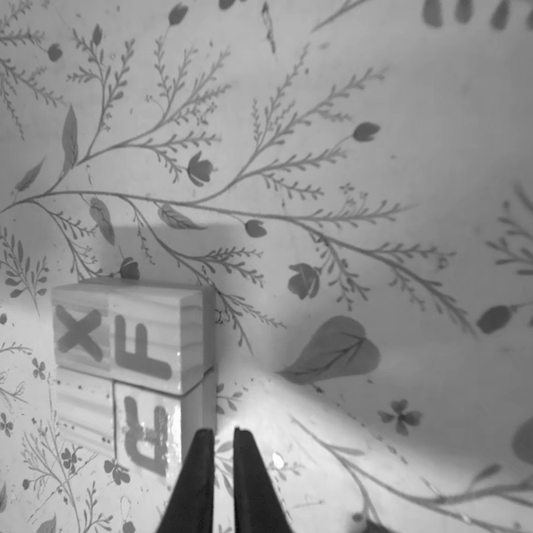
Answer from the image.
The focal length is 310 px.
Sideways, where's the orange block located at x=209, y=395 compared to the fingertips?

0.004 m to the left

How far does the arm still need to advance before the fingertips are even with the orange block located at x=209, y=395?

0.025 m

